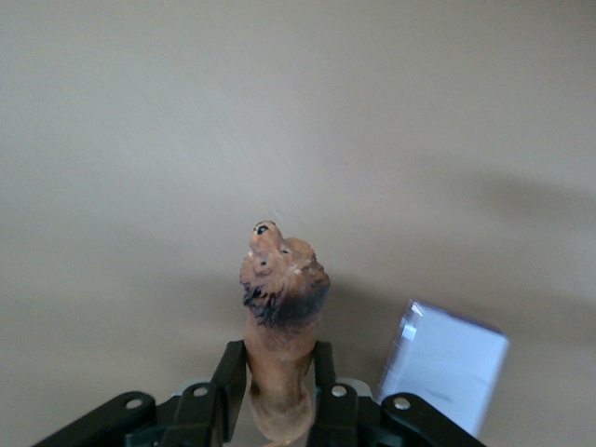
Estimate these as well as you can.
I'm wondering how far the surface at <22, 299> is from the surface at <220, 367>.
19.8 centimetres
Check whether the distance from the camera to the surface at <498, 216> exceeds 20 centimetres. (Y/N)
Y
farther from camera: the lion statue or the surface at <34, 236>?
the surface at <34, 236>
